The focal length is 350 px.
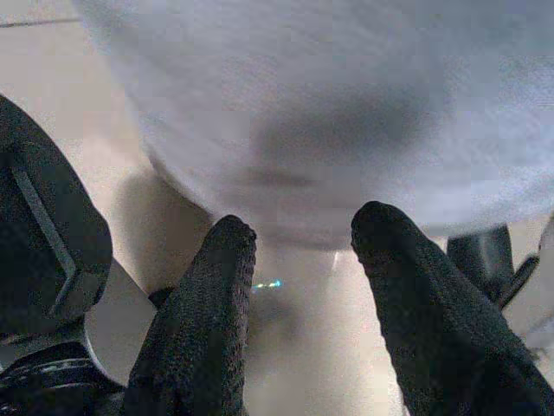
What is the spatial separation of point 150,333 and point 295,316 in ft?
1.422

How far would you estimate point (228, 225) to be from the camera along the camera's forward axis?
0.300 feet

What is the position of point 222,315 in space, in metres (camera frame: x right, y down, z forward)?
(-0.011, 0.020, 0.064)

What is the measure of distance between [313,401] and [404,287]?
474mm

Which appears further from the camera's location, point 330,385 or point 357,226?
point 330,385

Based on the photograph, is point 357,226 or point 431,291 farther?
point 357,226

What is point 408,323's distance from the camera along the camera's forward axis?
6.8 cm

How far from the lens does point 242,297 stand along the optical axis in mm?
75

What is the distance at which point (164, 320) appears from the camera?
6.4 cm

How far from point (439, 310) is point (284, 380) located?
46.4 cm

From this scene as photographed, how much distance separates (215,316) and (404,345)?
0.037m

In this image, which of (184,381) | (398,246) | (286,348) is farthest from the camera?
(286,348)

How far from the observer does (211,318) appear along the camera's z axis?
0.063 m

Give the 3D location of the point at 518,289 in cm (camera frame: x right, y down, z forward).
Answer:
(23.6, 8.2, 34.8)

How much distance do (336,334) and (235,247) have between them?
1.453 ft

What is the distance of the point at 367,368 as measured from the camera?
481 millimetres

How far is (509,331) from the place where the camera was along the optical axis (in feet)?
0.197

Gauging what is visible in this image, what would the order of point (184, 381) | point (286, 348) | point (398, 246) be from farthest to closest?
point (286, 348)
point (398, 246)
point (184, 381)

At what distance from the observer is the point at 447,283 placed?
6.6 cm

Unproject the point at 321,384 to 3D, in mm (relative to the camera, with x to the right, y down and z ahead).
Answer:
(56, 241, 477)

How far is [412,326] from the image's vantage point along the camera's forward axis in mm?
66

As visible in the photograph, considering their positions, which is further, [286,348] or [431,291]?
[286,348]
